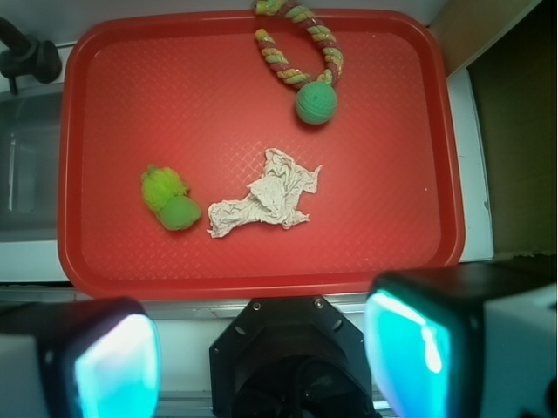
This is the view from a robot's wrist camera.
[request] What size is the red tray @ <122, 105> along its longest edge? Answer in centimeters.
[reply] approximately 41.1 centimeters
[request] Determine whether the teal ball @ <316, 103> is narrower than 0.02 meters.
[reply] no
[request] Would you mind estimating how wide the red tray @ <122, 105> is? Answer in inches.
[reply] approximately 11.5 inches
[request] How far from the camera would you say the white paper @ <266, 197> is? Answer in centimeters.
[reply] approximately 27.0 centimeters
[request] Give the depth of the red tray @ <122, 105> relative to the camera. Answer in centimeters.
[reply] approximately 30.5 centimeters
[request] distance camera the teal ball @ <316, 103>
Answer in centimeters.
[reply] approximately 27.0 centimeters
